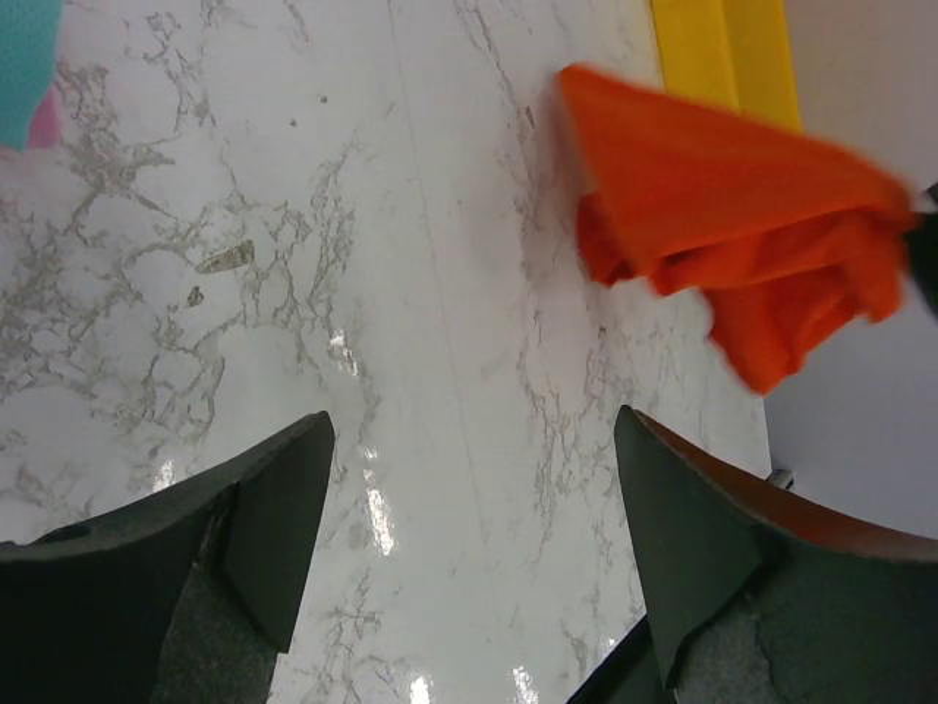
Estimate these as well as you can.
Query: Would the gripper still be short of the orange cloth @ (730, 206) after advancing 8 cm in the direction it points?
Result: Yes.
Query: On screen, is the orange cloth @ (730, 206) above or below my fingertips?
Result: Above.
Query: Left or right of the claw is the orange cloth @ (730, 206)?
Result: Right.
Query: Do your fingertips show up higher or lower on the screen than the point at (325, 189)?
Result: Lower.
